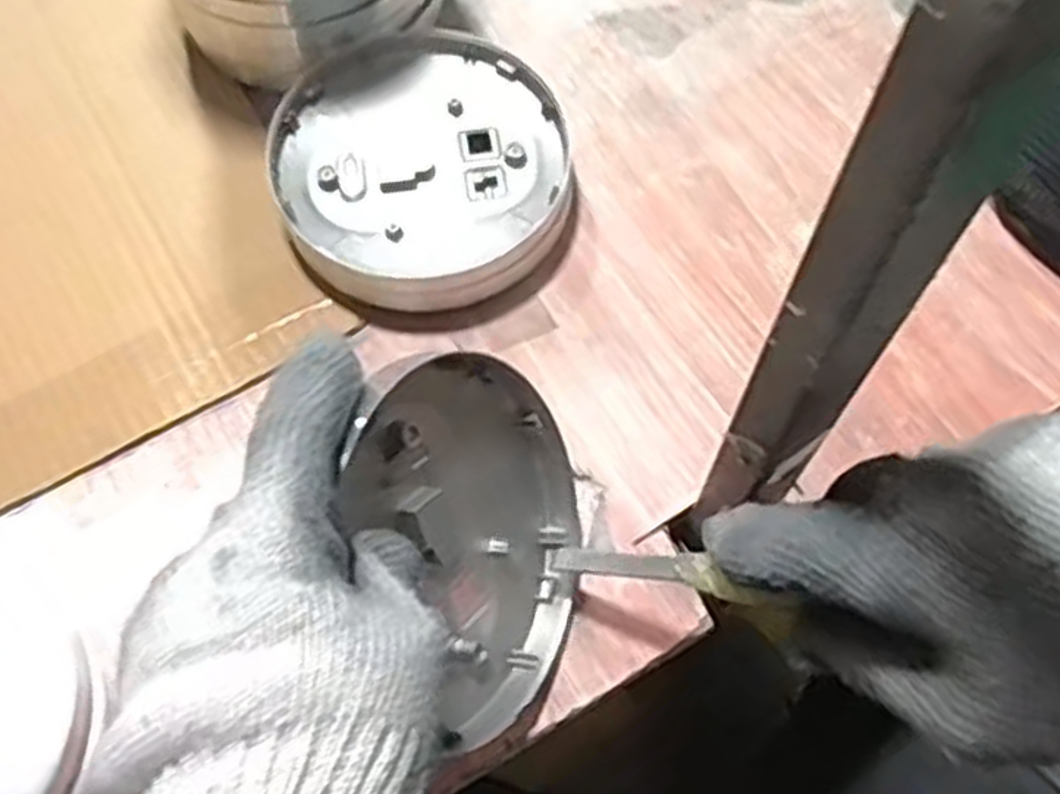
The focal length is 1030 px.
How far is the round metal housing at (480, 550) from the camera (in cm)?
37.2
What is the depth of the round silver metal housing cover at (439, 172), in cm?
48.7
